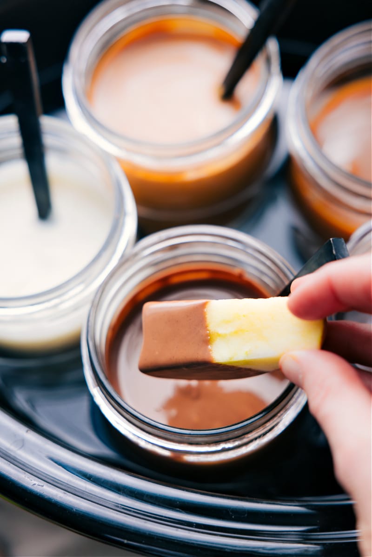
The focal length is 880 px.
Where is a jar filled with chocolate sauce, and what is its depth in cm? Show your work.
Pixel: (174, 400)
Opposite edges: (177, 228), (194, 464)
Size in the image = √((194 − 177)² + (464 − 228)²) = 237 px
Physical size ≈ 8.3 cm
Distance from the camera = focal length × physical size / size in the image = 880 × 8.3 / 237 = 30.8 cm
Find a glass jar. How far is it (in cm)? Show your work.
Pixel: (142, 281)
Opposite edges: (178, 226), (190, 464)
Size in the image = √((190 − 178)² + (464 − 226)²) = 238 px
Physical size ≈ 8.3 cm
Distance from the camera = focal length × physical size / size in the image = 880 × 8.3 / 238 = 30.7 cm
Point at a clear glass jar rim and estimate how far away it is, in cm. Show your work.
Pixel: (120, 278)
Opposite edges: (143, 430), (196, 226)
Size in the image = √((196 − 143)² + (430 − 226)²) = 211 px
Physical size ≈ 7.2 cm
Distance from the camera = focal length × physical size / size in the image = 880 × 7.2 / 211 = 30.0 cm
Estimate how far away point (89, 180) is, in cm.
35.1
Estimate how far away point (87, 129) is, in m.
0.343
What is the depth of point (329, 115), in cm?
36.0
